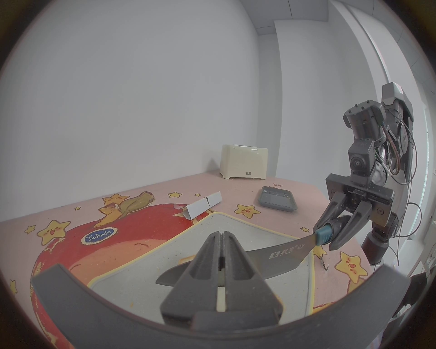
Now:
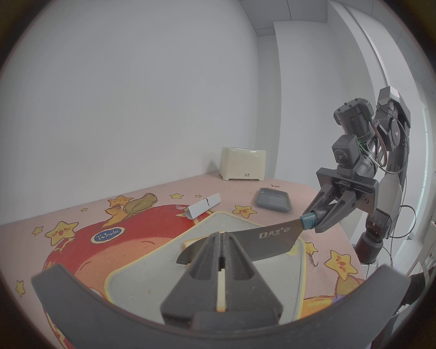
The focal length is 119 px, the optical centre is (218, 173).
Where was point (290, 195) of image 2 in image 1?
[294, 194]
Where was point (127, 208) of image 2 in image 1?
[121, 207]
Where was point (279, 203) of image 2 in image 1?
[284, 202]
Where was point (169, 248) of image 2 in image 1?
[165, 250]
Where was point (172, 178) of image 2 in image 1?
[170, 176]
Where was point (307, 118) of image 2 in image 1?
[308, 117]
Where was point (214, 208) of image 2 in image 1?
[215, 207]
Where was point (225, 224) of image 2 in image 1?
[227, 224]
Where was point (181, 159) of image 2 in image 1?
[180, 156]
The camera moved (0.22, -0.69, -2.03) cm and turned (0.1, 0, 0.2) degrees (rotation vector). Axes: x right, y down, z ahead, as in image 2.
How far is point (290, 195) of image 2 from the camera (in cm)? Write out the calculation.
Same point in image 1: (294, 194)
Lens distortion: too large to triangulate
Depth by eye ≈ 42.0 cm
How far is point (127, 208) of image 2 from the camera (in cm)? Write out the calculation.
Same point in image 1: (121, 207)
Lens distortion: too large to triangulate
Depth by eye ≈ 24.1 cm
